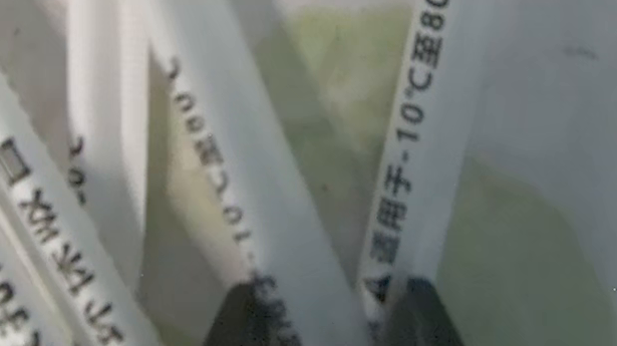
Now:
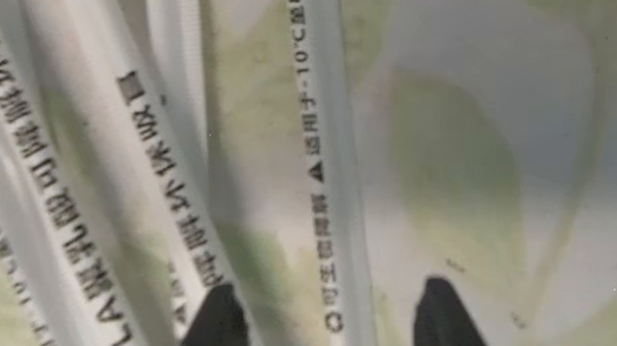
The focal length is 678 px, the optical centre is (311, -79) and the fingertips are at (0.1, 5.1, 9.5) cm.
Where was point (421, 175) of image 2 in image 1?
[473, 322]
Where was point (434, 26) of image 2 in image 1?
[536, 108]
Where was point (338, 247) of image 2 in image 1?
out of view
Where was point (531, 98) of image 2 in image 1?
out of view
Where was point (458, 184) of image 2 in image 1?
out of view
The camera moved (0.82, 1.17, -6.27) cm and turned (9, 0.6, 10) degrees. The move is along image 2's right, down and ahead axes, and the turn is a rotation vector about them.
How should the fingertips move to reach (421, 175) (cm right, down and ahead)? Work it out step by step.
Same point in image 1: (473, 322)
Lens distortion: small
With the camera's turn undone = (473, 322) rotated by (-9, -0.6, -10) degrees = (568, 440)
Disparity in y = 440 - 175 = 265 px
Pixels from centre = 440 - (-79) = 519 px
Depth = (focal length * move down - pixels from centre * move ahead) / disparity = (678 * 1.17 - 519 * (-6.27)) / 265 = (793.26 - (-3254.13)) / 265 = 4047.39 / 265 = 15.3 cm
Right of the camera ~ 2.5 cm
Down from the camera ~ 5.3 cm
From the fingertips = (right, down, depth) - fingertips = (2.5, 5.3, 15.3) - (0.1, 5.1, 9.5) = (2.4, 0.2, 5.8) cm
Between the fingers? no
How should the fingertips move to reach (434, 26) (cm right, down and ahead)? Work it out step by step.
Same point in image 1: (536, 108)
Lens distortion: small
With the camera's turn undone = (536, 108) rotated by (-9, -0.6, -10) degrees = (580, 183)
Disparity in y = 183 - 26 = 157 px
Pixels from centre = 183 - (-79) = 262 px
Depth = (focal length * move down - pixels from centre * move ahead) / disparity = (678 * 1.17 - 262 * (-6.27)) / 157 = (793.26 - (-1642.74)) / 157 = 2436 / 157 = 15.5 cm
Right of the camera ~ 2.8 cm
Down from the camera ~ 2.2 cm
From the fingertips = (right, down, depth) - fingertips = (2.8, 2.2, 15.5) - (0.1, 5.1, 9.5) = (2.7, -2.9, 6.0) cm
Between the fingers? no
